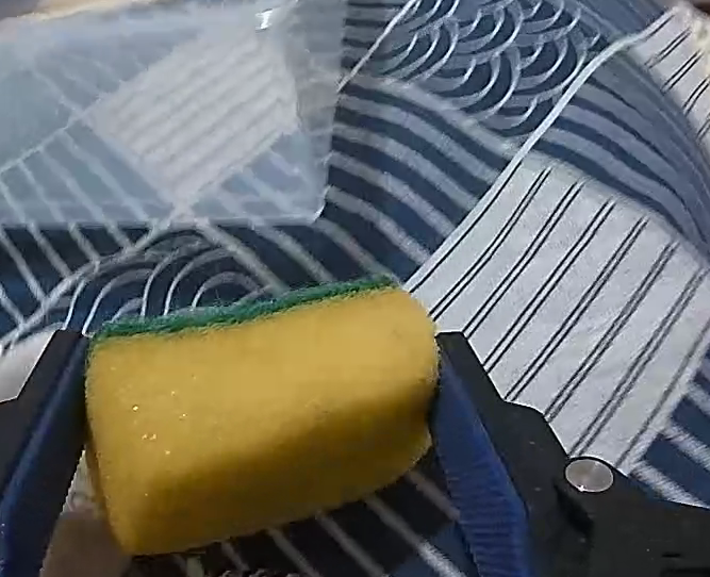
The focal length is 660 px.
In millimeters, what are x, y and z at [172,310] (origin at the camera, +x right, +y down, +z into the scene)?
(-49, 7, 175)

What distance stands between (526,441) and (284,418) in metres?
0.04

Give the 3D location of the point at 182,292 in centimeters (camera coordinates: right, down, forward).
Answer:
(-4.7, 0.1, 17.8)

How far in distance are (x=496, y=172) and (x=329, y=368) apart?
96 mm

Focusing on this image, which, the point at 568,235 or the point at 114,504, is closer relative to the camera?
the point at 114,504

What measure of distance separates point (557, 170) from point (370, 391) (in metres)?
0.10

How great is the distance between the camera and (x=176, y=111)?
0.499ft

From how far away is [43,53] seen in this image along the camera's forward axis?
13.6cm

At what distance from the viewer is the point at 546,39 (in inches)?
7.99

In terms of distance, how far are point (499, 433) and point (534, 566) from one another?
2.5 cm

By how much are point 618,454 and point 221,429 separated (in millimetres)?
86

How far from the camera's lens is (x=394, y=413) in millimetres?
112

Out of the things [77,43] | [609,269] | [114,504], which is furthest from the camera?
[609,269]

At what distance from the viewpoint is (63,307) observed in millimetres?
181

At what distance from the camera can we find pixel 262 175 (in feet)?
0.56

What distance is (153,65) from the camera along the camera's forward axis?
139 millimetres

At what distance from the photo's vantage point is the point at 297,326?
0.12 meters

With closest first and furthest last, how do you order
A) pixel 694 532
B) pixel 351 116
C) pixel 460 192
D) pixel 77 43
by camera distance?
pixel 694 532 < pixel 77 43 < pixel 460 192 < pixel 351 116

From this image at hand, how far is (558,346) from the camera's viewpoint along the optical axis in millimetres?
150

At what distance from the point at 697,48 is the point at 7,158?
268mm

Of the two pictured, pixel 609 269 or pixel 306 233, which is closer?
pixel 609 269

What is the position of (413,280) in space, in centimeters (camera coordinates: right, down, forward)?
(1.5, -0.2, 17.2)

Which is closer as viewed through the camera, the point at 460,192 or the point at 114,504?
the point at 114,504
